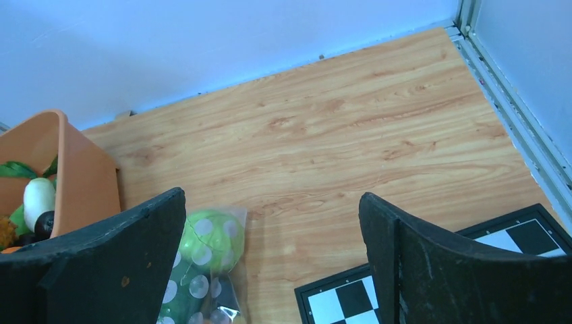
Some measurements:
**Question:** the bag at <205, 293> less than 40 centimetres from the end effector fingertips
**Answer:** Yes

